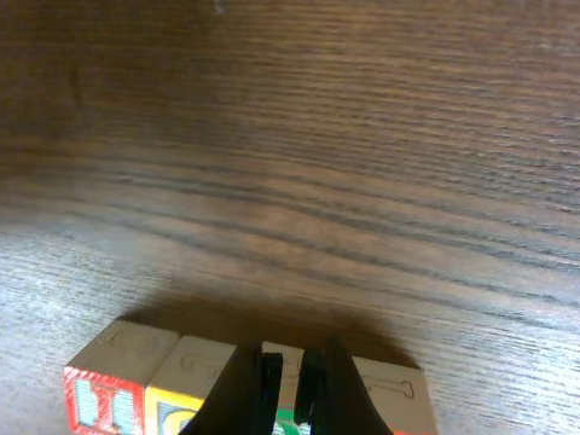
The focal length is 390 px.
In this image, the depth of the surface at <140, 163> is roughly 13.6 centimetres.
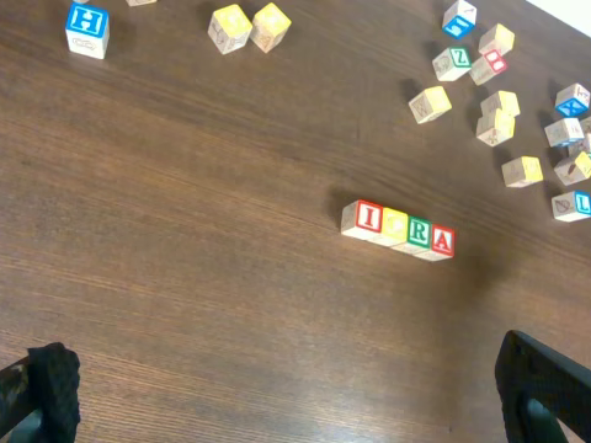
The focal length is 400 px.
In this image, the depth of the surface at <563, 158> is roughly 59.7 centimetres.
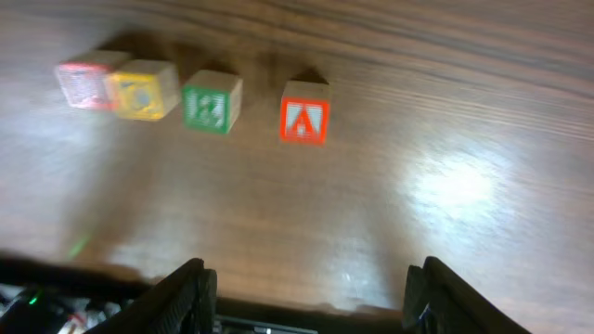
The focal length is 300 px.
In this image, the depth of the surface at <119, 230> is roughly 31.9 centimetres.
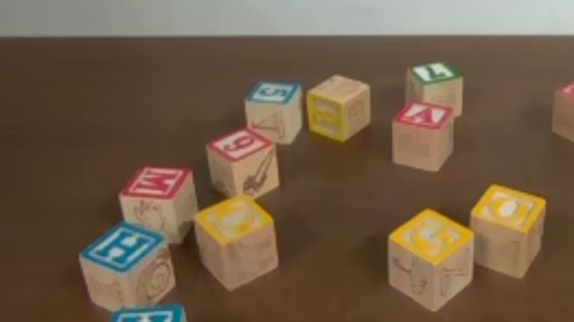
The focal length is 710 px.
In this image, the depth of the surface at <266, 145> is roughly 42.9 centimetres.
